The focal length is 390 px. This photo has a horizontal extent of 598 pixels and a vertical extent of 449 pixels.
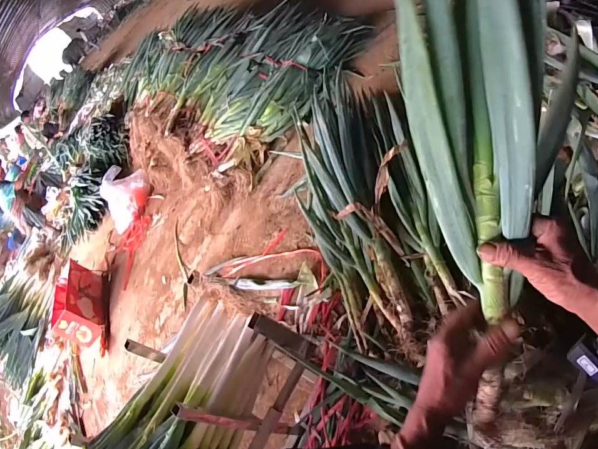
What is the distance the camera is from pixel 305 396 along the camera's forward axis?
3.274ft

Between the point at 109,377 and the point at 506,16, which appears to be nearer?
the point at 506,16

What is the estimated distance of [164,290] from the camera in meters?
1.649

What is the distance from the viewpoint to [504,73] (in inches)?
10.93

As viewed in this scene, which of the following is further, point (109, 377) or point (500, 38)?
point (109, 377)

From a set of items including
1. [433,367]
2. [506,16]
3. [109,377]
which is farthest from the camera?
[109,377]

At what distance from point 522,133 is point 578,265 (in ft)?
0.442

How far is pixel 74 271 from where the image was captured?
1914mm

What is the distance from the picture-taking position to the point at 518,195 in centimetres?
30.8

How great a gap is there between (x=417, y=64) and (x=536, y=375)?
23.78 inches

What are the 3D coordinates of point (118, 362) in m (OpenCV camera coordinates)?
(-0.877, 0.640, 1.589)

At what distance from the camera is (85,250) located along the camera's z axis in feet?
8.069

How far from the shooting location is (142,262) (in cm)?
184.9

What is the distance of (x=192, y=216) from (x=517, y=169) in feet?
5.383

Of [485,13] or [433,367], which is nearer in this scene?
[485,13]

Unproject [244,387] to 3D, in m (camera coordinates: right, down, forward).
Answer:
(-0.138, 0.363, 0.813)

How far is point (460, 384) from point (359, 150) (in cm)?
82.0

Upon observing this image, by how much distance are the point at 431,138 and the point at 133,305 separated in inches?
69.93

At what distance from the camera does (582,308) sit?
0.274 m

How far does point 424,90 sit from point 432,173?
79mm

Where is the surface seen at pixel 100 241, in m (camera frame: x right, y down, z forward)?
(-1.369, 0.134, 2.372)

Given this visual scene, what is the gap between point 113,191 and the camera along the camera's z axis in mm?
2127

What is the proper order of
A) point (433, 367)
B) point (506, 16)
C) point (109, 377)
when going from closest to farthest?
1. point (506, 16)
2. point (433, 367)
3. point (109, 377)
